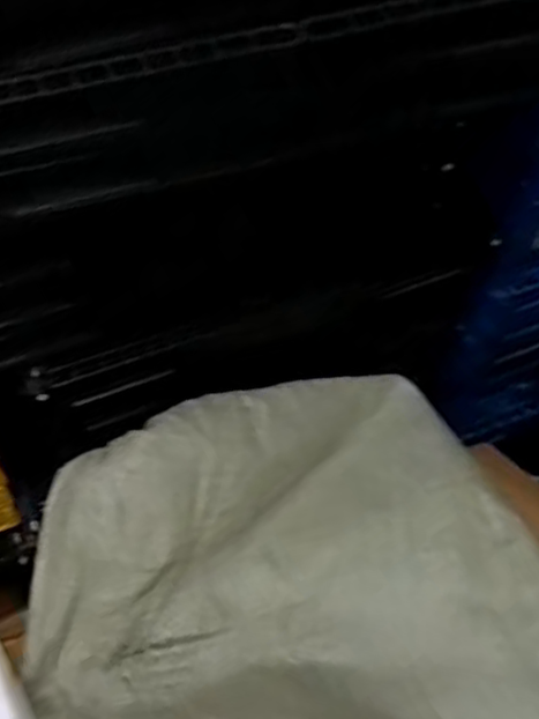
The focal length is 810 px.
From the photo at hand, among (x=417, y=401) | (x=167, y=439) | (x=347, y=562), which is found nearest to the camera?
(x=167, y=439)

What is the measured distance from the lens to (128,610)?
0.553 meters

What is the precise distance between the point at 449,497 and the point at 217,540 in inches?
7.63

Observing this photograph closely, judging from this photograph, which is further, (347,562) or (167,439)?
(347,562)

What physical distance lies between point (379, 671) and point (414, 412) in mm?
212

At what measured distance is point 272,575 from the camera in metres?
0.618

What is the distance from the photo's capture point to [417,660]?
600 mm

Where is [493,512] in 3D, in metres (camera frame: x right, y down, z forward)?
(0.173, 0.118, 0.663)

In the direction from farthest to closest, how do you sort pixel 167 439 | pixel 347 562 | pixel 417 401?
1. pixel 417 401
2. pixel 347 562
3. pixel 167 439

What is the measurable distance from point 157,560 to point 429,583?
0.691ft

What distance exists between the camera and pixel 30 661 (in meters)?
0.530

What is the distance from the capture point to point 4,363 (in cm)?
57.7

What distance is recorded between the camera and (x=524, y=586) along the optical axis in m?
0.627

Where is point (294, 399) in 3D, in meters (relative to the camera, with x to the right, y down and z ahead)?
(0.019, 0.032, 0.671)

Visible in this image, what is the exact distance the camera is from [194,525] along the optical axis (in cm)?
57.5

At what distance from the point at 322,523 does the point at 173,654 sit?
150 millimetres

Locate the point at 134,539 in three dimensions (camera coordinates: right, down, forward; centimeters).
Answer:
(-9.2, 12.1, 54.6)

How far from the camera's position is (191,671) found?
1.886 ft

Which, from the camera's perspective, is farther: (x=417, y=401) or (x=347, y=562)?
(x=417, y=401)

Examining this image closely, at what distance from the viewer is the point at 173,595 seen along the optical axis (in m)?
0.583

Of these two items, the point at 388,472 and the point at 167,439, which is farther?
the point at 388,472

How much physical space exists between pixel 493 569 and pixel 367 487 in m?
0.107

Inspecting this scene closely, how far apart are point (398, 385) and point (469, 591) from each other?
178 mm
